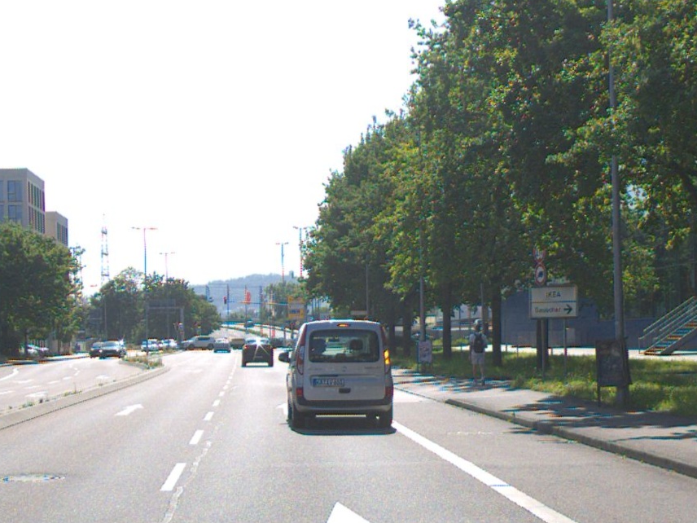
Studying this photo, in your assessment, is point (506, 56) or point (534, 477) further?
point (506, 56)

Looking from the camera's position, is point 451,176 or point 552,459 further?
point 451,176

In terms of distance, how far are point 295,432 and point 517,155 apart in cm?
1133

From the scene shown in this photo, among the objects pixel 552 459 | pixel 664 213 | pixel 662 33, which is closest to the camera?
pixel 552 459

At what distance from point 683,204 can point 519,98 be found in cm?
466

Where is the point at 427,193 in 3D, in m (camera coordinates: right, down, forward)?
(3.04, -2.52, 51.10)

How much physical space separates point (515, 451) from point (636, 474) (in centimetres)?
331

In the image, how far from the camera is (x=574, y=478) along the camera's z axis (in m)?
13.8

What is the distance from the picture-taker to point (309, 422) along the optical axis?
2401 centimetres

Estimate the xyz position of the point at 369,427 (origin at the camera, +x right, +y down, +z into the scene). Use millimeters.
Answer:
(360, 2712, 22486)

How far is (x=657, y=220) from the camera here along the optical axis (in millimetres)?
36447

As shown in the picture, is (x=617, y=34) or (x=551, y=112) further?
(x=551, y=112)

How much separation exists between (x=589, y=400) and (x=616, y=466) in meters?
12.0

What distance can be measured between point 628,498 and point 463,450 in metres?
5.77

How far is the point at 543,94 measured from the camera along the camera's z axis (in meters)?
30.9

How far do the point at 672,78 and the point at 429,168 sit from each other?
95.4 feet

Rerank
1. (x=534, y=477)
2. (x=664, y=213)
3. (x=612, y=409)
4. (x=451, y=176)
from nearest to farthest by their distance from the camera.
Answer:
(x=534, y=477)
(x=612, y=409)
(x=664, y=213)
(x=451, y=176)

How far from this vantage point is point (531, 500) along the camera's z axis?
11.9m

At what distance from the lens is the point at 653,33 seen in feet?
72.0

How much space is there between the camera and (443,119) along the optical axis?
48.7 metres

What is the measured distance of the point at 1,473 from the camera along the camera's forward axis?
14966 mm

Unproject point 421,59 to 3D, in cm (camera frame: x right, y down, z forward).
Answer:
(275, -725, 4988)

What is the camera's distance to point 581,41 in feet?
89.5
